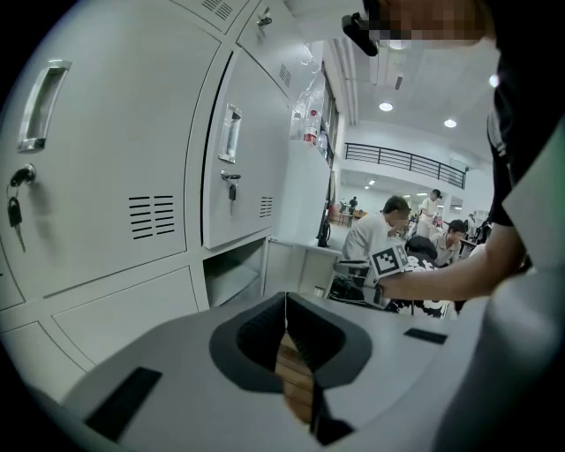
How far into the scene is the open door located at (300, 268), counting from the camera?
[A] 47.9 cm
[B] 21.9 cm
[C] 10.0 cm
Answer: A
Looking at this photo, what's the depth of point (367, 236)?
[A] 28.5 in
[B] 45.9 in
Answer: B
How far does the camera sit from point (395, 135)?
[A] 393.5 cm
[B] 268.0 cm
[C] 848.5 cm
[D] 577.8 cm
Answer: A
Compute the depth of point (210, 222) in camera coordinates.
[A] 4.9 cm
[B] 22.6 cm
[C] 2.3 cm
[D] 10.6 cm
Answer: B
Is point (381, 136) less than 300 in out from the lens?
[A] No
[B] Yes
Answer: B
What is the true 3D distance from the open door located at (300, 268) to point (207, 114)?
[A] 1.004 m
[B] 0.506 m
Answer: B
